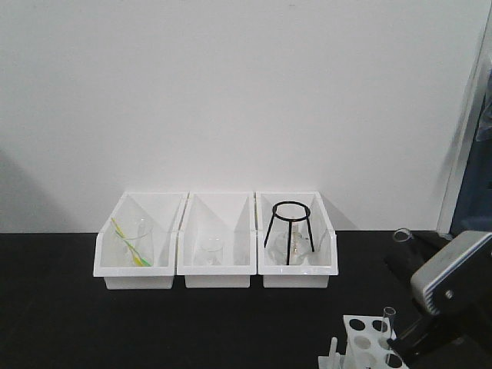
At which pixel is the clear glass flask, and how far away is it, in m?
(291, 247), 0.839 m
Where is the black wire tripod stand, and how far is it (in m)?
(274, 216), 0.920 m
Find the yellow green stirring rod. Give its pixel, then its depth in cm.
(137, 257), 83.4 cm
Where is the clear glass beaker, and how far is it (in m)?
(138, 230), 0.924 m
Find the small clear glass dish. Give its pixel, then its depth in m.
(211, 248), 0.878 m
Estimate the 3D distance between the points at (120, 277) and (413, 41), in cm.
76.4
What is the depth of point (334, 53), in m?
0.792
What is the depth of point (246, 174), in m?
0.900
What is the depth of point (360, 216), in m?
0.948
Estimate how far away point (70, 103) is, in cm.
83.1
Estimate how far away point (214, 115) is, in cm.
84.0
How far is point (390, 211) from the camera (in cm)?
95.0
